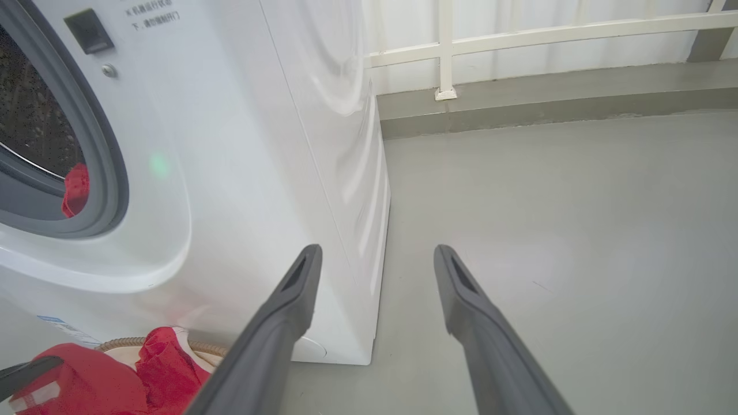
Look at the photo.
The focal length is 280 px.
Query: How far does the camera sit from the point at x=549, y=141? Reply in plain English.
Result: The point at x=549, y=141 sits about 801 millimetres away.
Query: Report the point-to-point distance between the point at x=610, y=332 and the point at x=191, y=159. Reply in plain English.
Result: Just about 558 millimetres.
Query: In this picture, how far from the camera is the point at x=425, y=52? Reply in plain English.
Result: It's roughly 898 millimetres from the lens.
